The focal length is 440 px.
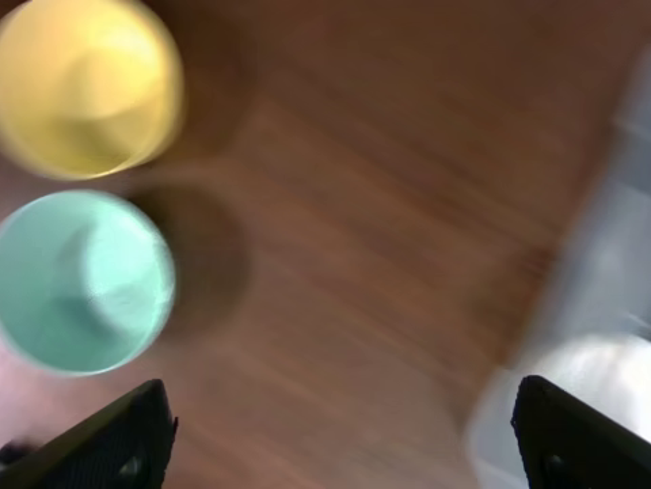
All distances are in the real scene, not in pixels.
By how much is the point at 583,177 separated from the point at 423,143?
0.409ft

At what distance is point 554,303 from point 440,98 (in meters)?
0.18

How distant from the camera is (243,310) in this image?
0.33 m

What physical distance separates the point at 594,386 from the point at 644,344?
0.05 m

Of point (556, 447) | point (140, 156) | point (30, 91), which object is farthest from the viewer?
point (30, 91)

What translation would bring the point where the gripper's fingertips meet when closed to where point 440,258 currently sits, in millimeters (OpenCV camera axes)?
(82, -23, 233)

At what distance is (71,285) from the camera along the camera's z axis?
1.098 ft

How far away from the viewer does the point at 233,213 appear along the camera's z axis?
333 mm

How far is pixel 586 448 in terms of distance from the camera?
67 mm

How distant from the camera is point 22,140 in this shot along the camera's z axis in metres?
0.29

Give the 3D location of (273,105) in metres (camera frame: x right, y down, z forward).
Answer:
(-0.039, -0.103, 0.330)

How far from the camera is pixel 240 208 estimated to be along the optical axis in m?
0.33

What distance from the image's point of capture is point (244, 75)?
1.084 ft

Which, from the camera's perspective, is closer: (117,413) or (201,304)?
(117,413)

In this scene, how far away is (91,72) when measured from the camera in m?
0.33

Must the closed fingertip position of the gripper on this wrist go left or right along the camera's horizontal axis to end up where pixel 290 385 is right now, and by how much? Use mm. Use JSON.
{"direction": "left", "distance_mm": 30}

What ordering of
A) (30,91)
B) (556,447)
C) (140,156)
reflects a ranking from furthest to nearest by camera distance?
(30,91), (140,156), (556,447)

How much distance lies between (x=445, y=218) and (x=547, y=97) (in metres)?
0.12

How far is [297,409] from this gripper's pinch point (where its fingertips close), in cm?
25.6

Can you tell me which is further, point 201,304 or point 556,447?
point 201,304

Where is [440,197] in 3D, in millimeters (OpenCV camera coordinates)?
(86, -35, 327)

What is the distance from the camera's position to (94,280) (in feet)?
1.10

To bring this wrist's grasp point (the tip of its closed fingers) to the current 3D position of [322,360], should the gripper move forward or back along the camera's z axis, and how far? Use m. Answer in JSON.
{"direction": "forward", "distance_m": 0.237}

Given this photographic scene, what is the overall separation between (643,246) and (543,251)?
78 mm

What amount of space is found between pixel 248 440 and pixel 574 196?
0.31 m

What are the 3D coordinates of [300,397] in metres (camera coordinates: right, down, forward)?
(-0.019, 0.115, 0.333)
